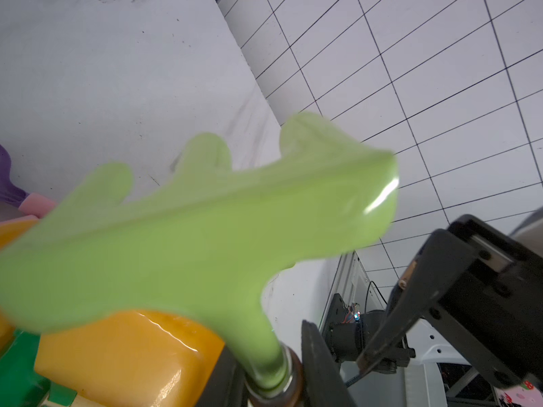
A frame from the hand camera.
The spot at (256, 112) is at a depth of 0.533m.
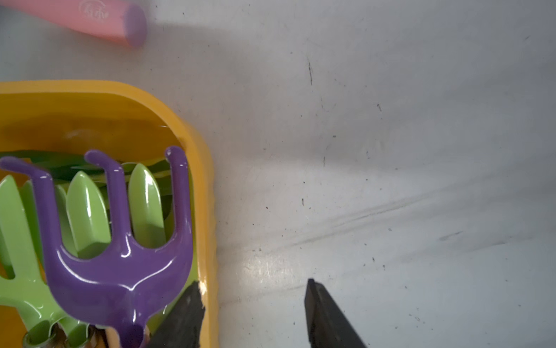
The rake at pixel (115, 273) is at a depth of 0.106m.
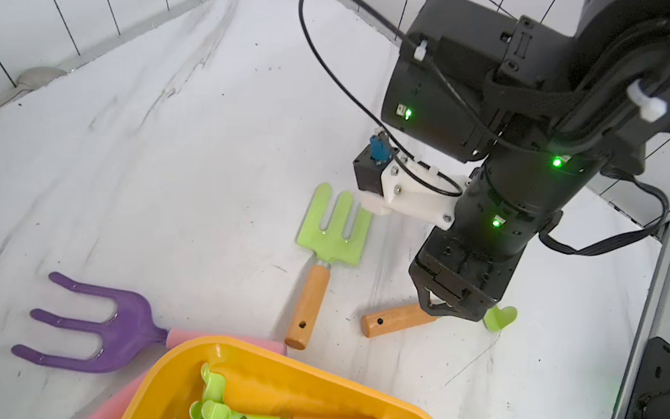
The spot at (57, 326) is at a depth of 0.338m.
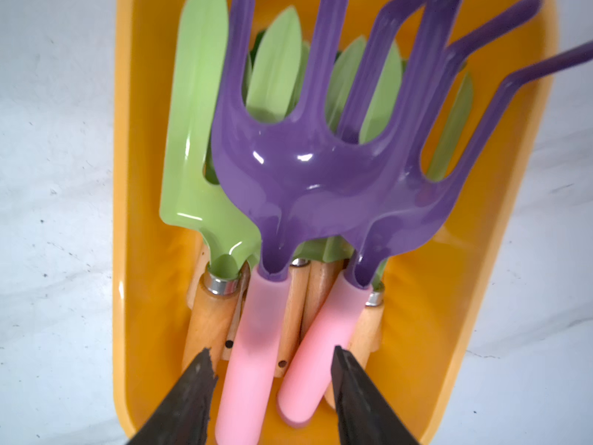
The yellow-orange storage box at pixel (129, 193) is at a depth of 0.087m.
